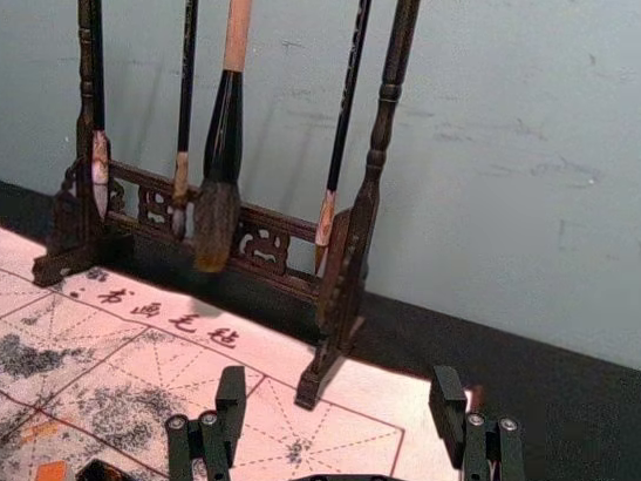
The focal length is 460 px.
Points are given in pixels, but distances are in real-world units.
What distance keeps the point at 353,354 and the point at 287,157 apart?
0.658 ft

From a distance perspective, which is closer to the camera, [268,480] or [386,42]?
[268,480]

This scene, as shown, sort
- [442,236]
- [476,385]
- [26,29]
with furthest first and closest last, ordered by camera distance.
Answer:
1. [26,29]
2. [442,236]
3. [476,385]

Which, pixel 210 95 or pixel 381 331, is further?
pixel 210 95

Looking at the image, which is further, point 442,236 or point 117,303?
point 442,236

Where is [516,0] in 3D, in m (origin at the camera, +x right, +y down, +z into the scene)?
(0.150, -0.184, 0.350)

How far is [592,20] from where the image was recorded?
0.338m

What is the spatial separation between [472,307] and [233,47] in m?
0.308

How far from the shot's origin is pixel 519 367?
379 millimetres

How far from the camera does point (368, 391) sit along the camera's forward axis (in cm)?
32.7

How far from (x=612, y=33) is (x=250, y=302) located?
0.353 meters

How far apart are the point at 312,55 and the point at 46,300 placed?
12.04 inches

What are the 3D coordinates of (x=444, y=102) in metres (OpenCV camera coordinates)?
(0.105, -0.117, 0.389)

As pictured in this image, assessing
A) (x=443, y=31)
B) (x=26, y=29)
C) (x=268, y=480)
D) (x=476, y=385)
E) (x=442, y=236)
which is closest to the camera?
(x=268, y=480)

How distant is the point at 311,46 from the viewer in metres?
0.410

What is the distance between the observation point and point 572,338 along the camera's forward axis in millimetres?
413

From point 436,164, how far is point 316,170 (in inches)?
4.43

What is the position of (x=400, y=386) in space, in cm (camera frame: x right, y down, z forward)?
(5.8, 10.6, 33.7)

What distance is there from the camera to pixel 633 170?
1.178 ft

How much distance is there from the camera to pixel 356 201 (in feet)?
0.966

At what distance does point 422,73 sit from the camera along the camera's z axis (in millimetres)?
389

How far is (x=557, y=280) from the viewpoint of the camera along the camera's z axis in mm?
403

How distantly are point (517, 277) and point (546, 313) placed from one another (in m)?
0.042
